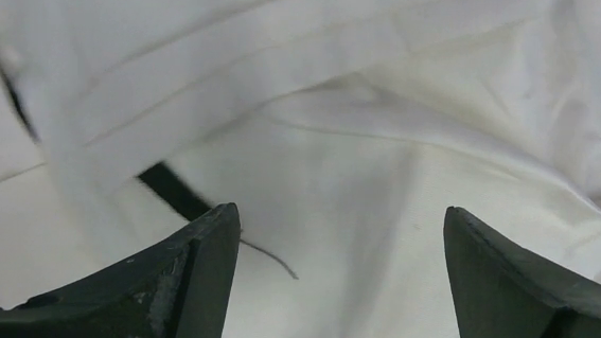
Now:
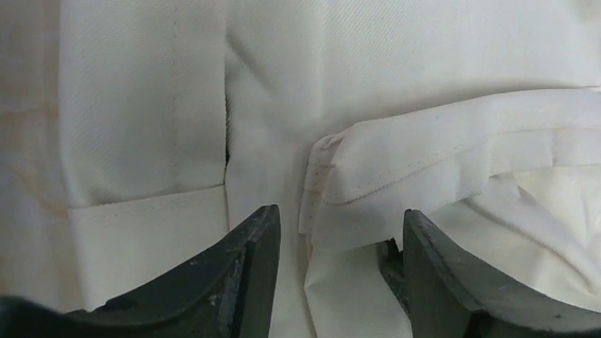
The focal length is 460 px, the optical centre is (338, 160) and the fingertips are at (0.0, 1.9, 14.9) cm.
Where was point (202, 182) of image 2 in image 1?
[20, 167]
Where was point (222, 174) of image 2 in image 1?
[38, 153]
